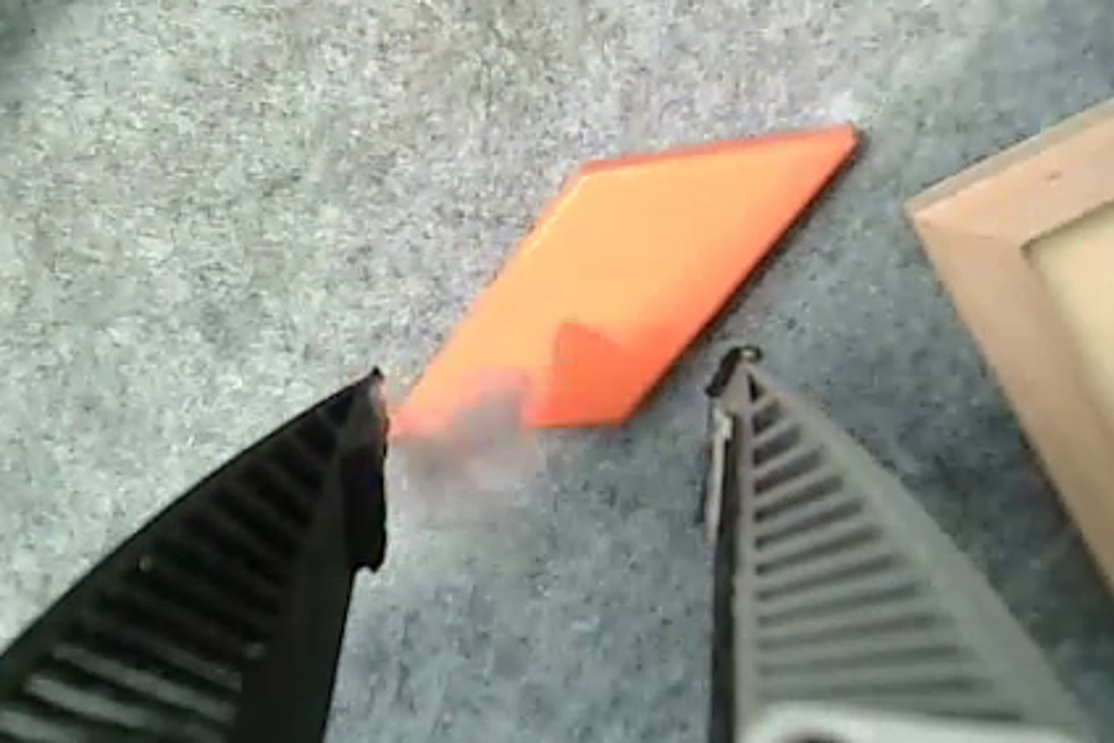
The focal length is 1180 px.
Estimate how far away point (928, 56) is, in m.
0.15
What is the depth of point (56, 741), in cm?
8.0
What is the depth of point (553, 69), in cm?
15.9
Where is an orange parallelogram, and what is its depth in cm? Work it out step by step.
Location: (647, 240)
Edges: (547, 212), (693, 337)
Size in the image = √((693 − 547)² + (337 − 212)²) = 192 px
Actual size ≈ 2.5 cm
Depth = focal length × actual size / size in the image = 1180 × 2.5 / 192 = 15.4 cm
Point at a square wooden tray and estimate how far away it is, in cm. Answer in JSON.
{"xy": [1110, 253], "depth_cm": 14.7}
